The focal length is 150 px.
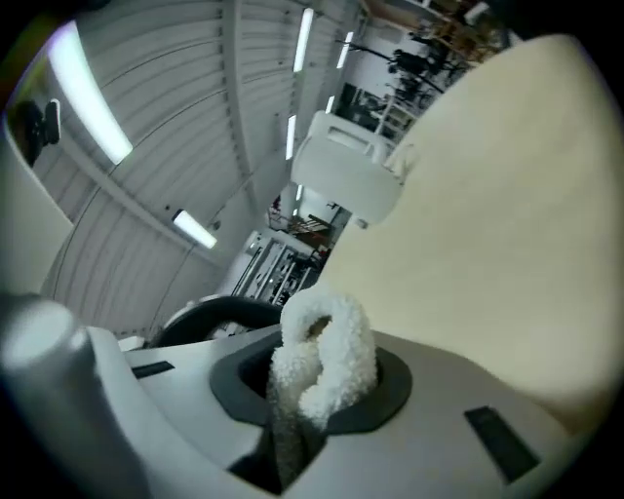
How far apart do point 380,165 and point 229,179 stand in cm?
303.3

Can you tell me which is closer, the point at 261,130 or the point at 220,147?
the point at 220,147

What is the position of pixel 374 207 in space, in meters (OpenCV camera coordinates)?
(0.137, -0.098, 0.310)

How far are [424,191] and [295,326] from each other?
0.265 meters

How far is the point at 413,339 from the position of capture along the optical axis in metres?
0.111

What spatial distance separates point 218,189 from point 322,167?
112.01 inches

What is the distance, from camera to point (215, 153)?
184.7 centimetres

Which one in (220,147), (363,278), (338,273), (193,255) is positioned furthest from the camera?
(193,255)

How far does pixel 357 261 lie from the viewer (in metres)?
0.370

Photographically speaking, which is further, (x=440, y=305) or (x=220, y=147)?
(x=220, y=147)

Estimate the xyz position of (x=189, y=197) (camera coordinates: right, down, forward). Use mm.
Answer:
(-1910, -825, 1805)

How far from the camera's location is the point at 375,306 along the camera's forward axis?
20.1cm

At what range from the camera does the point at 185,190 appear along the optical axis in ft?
5.515

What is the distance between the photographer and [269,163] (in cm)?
329.5

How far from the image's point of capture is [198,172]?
1.735 m

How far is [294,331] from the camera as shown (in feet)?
0.231

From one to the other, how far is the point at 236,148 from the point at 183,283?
2.732m
